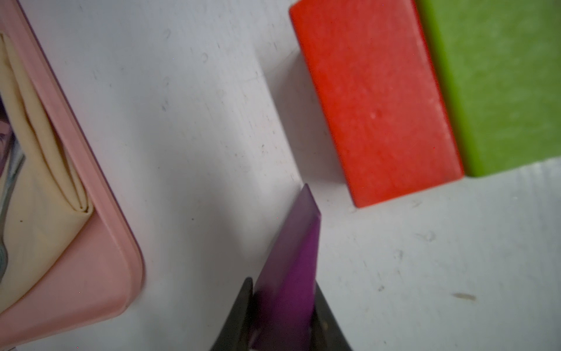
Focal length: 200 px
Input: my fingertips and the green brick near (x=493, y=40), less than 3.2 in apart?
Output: No.
